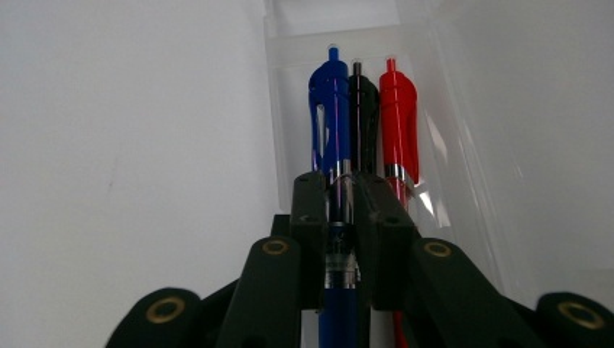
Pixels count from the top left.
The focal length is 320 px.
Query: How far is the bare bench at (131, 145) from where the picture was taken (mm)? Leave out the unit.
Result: 144
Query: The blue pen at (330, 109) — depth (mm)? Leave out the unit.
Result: 112
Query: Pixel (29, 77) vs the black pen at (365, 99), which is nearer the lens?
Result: black pen at (365, 99)
